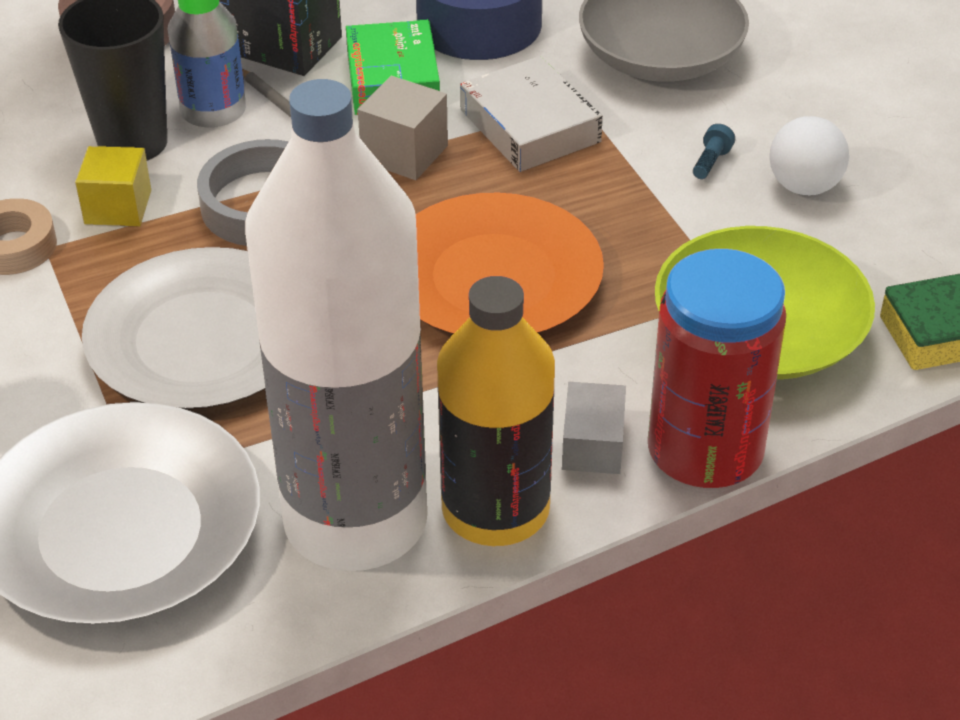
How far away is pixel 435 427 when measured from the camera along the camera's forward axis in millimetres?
1122

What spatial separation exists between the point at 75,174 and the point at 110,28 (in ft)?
0.363

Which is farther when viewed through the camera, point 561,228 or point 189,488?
point 561,228

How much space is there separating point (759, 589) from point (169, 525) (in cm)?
109.1

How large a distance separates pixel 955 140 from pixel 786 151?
163mm

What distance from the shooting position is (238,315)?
1.191 metres

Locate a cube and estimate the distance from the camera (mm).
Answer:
[113, 186], 1237 mm

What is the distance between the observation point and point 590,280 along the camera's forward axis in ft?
3.937

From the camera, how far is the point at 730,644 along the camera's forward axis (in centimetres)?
195.8

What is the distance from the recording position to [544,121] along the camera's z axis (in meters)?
1.307

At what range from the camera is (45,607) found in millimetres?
996

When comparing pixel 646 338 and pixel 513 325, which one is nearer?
pixel 513 325

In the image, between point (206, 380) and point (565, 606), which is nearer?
point (206, 380)

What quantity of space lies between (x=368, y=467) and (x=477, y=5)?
526 mm

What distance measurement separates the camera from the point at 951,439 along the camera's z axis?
217.7cm

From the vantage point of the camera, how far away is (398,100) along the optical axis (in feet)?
4.231

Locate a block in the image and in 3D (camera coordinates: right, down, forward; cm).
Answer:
(593, 427), at (7.0, 4.1, 108.1)

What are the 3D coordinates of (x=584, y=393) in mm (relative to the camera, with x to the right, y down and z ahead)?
(65, 21, 1102)

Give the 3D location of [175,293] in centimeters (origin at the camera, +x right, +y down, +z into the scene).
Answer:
(-20.8, -4.6, 120.5)
